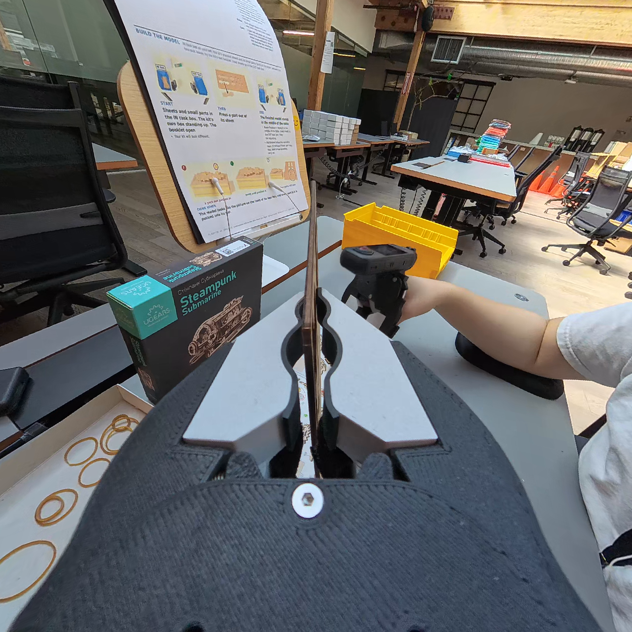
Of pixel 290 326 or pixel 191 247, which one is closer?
pixel 290 326

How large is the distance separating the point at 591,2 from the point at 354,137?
5.089 metres

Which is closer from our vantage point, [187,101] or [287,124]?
[187,101]

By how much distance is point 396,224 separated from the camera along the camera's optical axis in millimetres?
866

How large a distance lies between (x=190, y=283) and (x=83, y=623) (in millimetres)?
274

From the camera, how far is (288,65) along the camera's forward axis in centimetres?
493.6

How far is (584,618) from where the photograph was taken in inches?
1.60

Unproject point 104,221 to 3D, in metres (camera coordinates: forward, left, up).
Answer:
(1.122, 0.895, 0.402)

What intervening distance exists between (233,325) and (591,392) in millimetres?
2163

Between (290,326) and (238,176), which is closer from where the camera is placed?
(290,326)

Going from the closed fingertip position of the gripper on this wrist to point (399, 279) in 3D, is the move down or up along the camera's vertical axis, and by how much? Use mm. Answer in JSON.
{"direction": "up", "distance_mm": 35}

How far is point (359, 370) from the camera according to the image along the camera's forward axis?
8.4 cm

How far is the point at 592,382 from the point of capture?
164.0 centimetres

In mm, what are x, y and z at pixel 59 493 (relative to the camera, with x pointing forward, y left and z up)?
(260, 251, -174)

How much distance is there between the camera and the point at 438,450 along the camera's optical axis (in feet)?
0.204

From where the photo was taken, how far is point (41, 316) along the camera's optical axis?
1.403 meters

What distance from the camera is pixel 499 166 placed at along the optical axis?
296.0 centimetres

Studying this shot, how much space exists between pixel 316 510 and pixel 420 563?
19mm

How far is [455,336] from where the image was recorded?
1.828 ft

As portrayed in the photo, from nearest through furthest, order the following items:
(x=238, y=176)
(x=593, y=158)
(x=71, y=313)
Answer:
(x=238, y=176), (x=71, y=313), (x=593, y=158)

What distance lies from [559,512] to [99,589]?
1.543 ft

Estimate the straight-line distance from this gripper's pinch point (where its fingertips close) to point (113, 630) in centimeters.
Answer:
13.2

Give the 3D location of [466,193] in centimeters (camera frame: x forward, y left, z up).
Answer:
(167.6, -95.0, 77.5)

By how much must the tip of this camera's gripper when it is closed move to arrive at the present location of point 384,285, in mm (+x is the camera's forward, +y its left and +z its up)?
(222, -97, 29)

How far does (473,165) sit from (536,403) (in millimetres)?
2972

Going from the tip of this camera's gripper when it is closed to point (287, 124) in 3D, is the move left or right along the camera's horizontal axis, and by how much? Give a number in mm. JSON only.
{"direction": "left", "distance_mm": 54}

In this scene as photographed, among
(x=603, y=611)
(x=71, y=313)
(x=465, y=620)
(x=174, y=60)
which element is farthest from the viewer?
(x=71, y=313)
